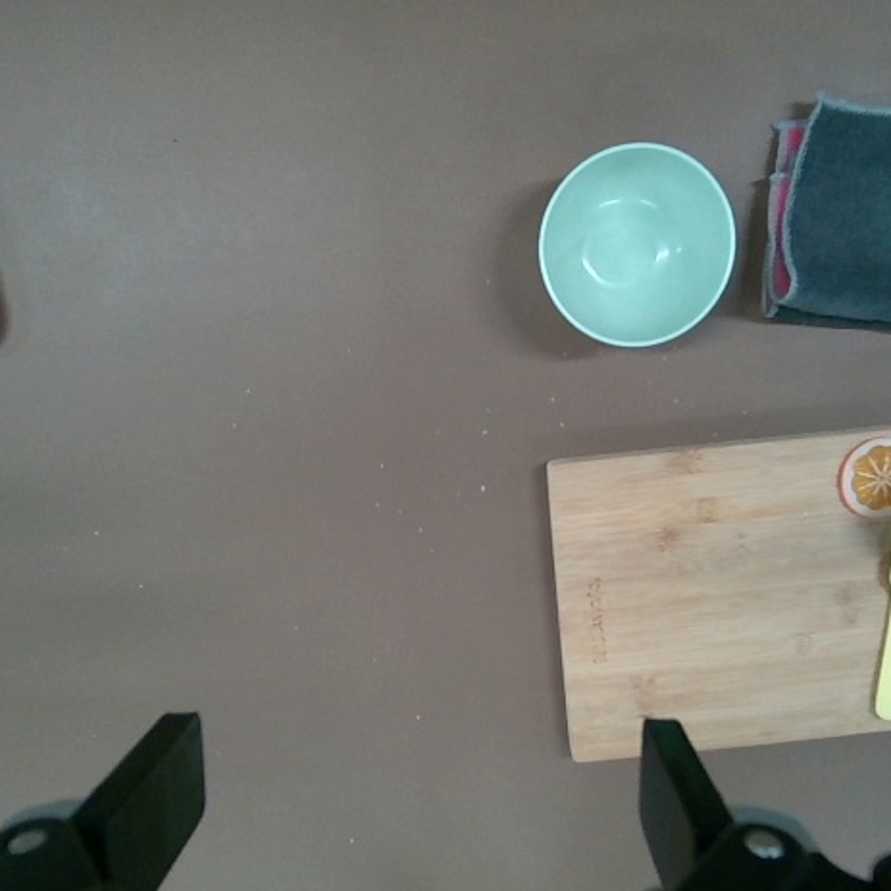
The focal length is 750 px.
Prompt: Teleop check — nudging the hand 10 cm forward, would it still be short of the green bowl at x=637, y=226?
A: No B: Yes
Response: B: Yes

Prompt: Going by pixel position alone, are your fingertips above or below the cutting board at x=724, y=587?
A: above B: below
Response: B: below

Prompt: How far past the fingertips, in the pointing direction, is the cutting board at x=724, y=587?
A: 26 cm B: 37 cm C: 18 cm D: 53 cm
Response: B: 37 cm

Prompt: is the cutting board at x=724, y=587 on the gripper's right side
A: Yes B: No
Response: A: Yes

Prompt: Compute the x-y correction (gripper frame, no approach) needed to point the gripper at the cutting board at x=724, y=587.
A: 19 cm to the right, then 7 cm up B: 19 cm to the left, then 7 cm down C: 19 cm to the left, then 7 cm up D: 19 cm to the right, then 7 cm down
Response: D: 19 cm to the right, then 7 cm down

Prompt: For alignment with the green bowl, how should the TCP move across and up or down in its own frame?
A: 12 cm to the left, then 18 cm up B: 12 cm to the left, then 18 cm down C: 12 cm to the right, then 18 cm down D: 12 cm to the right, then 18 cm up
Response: D: 12 cm to the right, then 18 cm up

